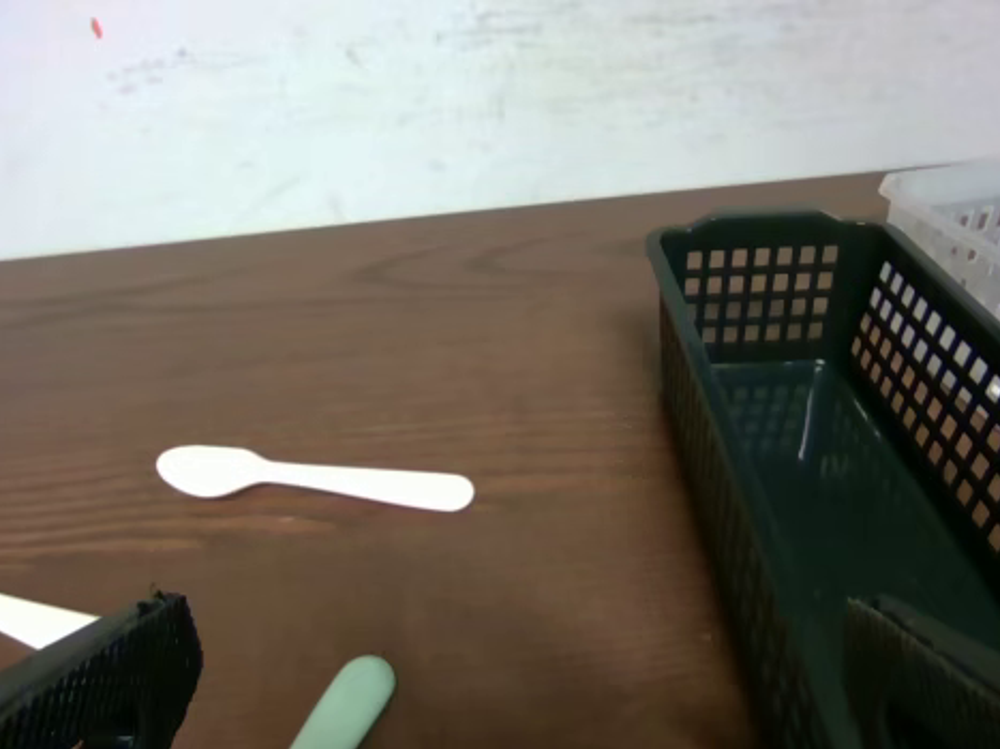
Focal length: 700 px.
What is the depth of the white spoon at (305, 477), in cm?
36.9
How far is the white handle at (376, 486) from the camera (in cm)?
35.7
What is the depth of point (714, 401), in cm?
26.1
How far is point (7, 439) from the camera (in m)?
0.388
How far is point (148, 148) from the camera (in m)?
0.537
